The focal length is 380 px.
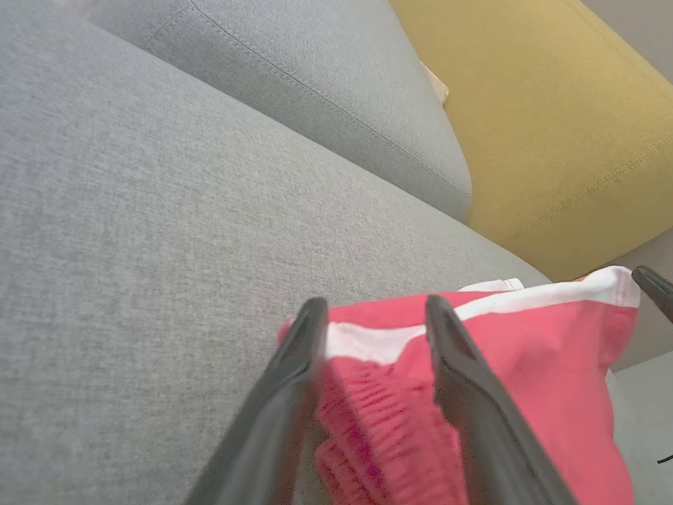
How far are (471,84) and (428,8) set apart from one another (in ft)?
1.231

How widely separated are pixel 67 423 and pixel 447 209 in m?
0.610

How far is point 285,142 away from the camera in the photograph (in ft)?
0.848

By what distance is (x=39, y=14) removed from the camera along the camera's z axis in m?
0.185

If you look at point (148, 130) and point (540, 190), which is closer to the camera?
point (148, 130)

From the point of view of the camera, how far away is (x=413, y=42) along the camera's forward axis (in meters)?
1.044

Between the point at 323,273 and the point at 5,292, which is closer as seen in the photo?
the point at 5,292

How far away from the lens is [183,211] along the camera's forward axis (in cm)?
15.8

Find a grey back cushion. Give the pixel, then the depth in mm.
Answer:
(312, 88), 442 mm

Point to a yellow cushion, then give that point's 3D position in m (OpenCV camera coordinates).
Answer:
(575, 127), at (0.408, -0.216, 0.614)

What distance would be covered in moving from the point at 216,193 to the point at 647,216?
76.5cm

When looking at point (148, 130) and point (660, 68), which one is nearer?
point (148, 130)

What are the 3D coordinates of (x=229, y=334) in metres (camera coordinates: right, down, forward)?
(-0.038, 0.029, 0.137)

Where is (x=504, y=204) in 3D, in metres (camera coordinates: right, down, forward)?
(0.311, -0.091, 0.679)

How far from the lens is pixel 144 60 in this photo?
222 mm

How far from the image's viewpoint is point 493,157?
2.375 ft

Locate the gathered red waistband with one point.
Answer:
(375, 398)

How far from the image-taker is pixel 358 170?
1.042ft

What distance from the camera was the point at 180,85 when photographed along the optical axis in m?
0.223

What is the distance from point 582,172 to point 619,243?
21.9 cm
